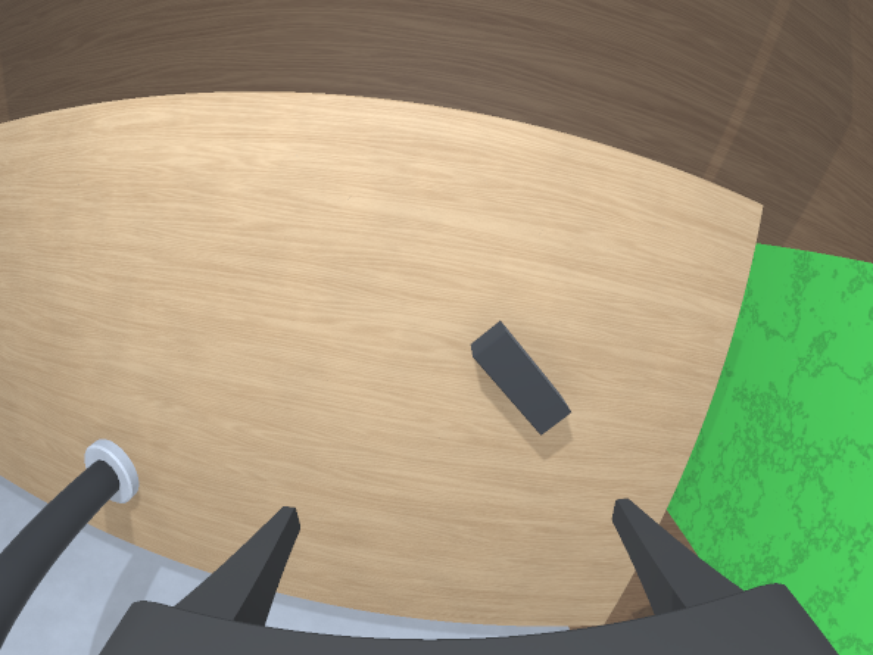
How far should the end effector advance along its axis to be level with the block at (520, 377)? Roughly 22.5 cm
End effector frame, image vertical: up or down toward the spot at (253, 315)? Up
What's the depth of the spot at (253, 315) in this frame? Roughly 37.5 cm
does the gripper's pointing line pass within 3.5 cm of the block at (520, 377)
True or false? False
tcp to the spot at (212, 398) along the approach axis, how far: Roughly 26.7 cm
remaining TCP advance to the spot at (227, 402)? Roughly 26.7 cm
